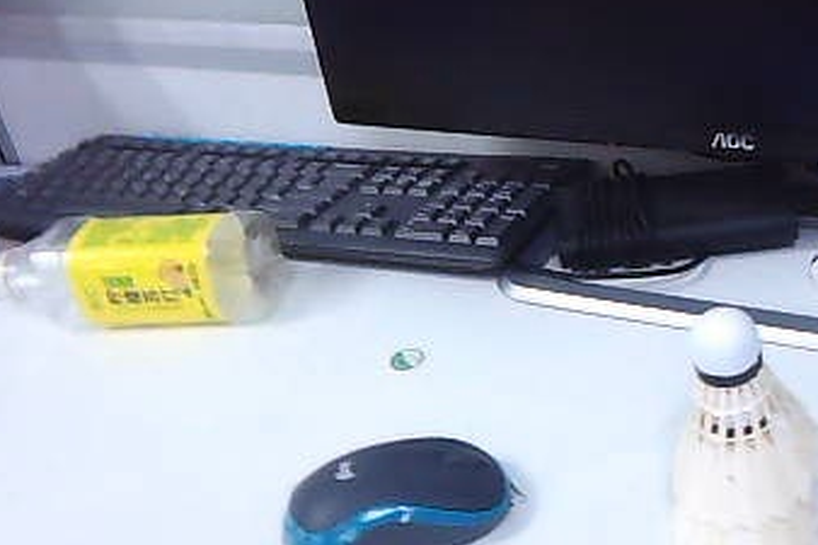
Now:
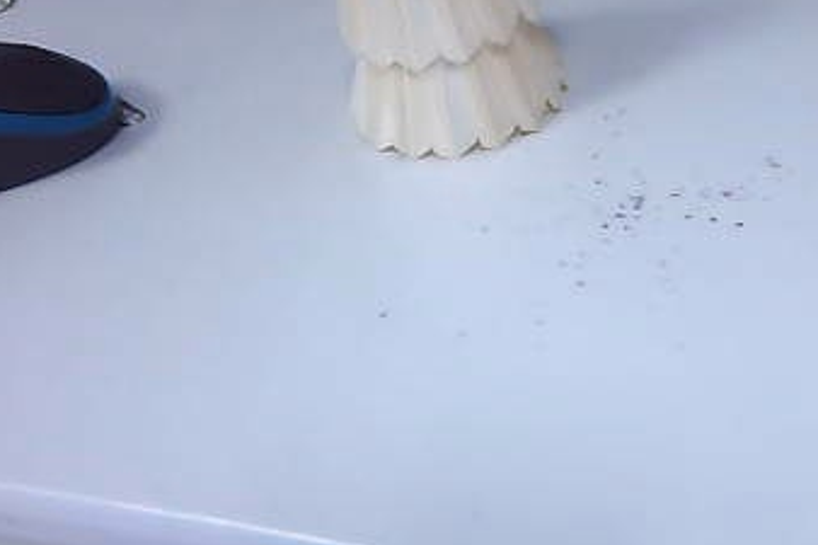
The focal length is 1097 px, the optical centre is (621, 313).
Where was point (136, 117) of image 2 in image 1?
[519, 499]
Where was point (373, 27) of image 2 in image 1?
[700, 499]
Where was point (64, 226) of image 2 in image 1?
out of view
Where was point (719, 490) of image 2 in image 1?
out of view
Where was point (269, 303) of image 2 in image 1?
out of view
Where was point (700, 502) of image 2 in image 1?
out of view
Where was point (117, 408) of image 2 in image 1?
out of view
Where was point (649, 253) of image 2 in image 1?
out of view
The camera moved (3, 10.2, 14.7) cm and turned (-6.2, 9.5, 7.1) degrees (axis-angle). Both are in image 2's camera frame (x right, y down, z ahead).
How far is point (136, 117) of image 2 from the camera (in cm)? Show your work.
Match in image 1: (519, 499)
Lens distortion: small
With the camera's turn undone = (519, 499) rotated by (6.2, -9.5, -7.1) degrees = (351, 405)
Disparity in y = 405 - 117 = 288 px
Pixels from centre = 405 - 313 = 92 px
Depth = (focal length · move down - pixels from centre · move ahead) / disparity = (1097 · 10.2 - 92 · 14.7) / 288 = (11189.4 - 1352.4) / 288 = 9837 / 288 = 34.2 cm
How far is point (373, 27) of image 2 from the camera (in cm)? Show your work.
Match in image 1: (700, 499)
Lens distortion: small
With the camera's turn undone = (700, 499) rotated by (6.2, -9.5, -7.1) degrees = (533, 379)
Disparity in y = 379 - 27 = 352 px
Pixels from centre = 379 - 313 = 66 px
Depth = (focal length · move down - pixels from centre · move ahead) / disparity = (1097 · 10.2 - 66 · 14.7) / 352 = (11189.4 - 970.2) / 352 = 10219.2 / 352 = 29.0 cm
